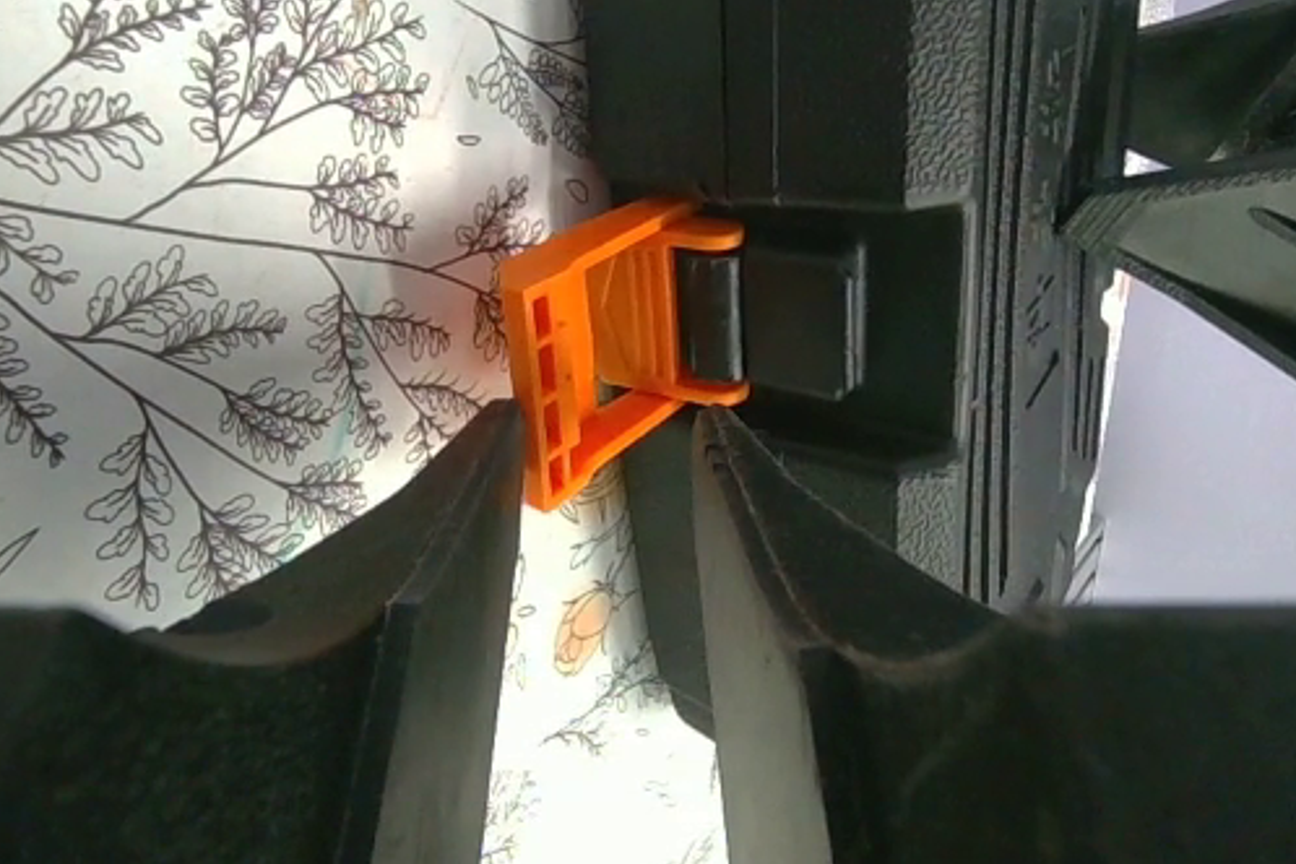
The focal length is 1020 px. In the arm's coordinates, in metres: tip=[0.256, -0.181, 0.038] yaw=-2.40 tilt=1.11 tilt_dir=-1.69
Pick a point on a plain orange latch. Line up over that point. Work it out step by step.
Plain orange latch: at (586, 295)
Going straight down, the gripper lands at: (555, 408)
Gap right in the picture ≈ 0.013 m
Gap up in the picture ≈ 0.014 m
Picture right, in the arm's axes = (cos(yaw), sin(yaw)) = (cos(-2.40), sin(-2.40)) = (-0.737, -0.675)
Picture up, in the arm's axes = (-sin(yaw), cos(yaw)) = (0.675, -0.737)
Move = gap right × picture right + gap up × picture up = 0.013 × (-0.737, -0.675) + 0.014 × (0.675, -0.737) = (0.000, -0.019) m
Target = tip + move = (0.256, -0.181) + (0.000, -0.019) = (0.256, -0.200) m
Length of the move = √(0.000² + (-0.019)²) = 0.019 m
Lined up before moving (within 0.02 m)? 0.019 < 0.02, so yes
